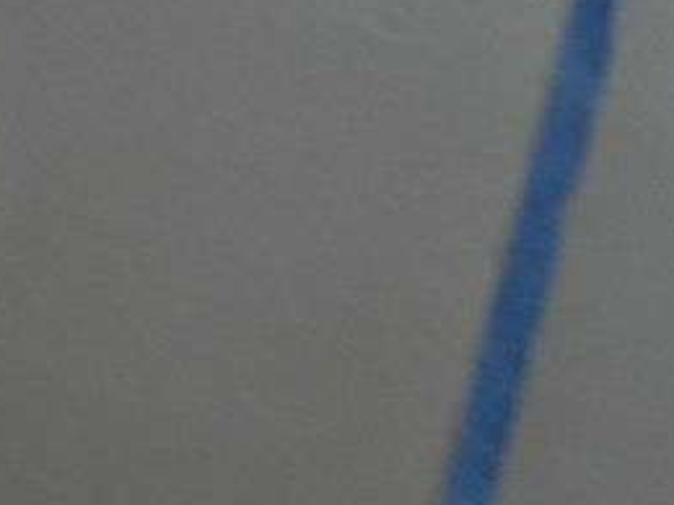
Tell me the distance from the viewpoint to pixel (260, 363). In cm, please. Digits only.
22.0
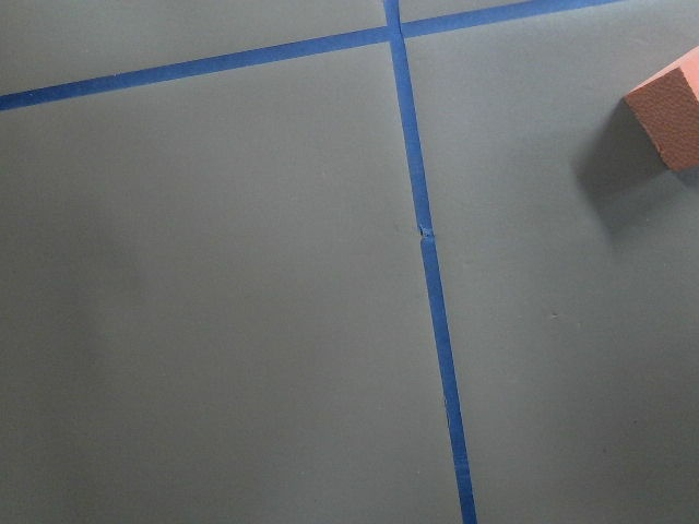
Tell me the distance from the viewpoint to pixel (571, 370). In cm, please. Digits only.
34.7
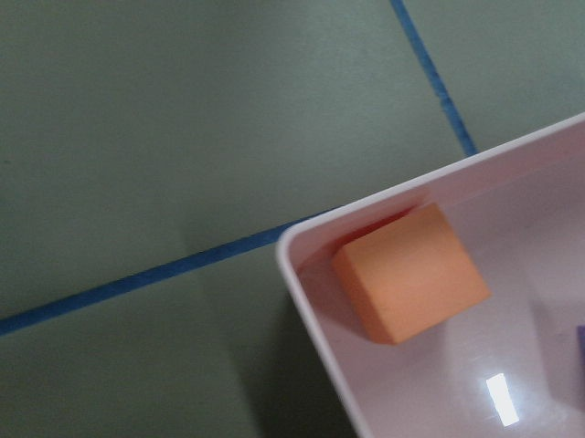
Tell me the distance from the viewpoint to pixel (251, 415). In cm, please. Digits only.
27.3
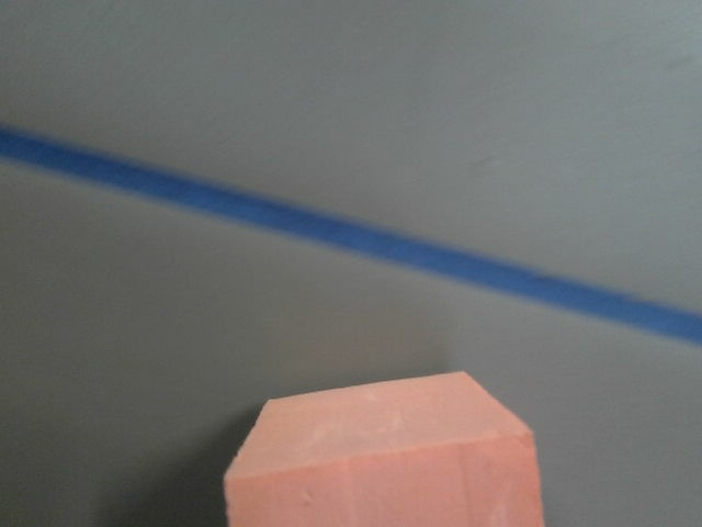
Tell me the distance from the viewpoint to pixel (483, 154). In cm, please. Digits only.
16.4
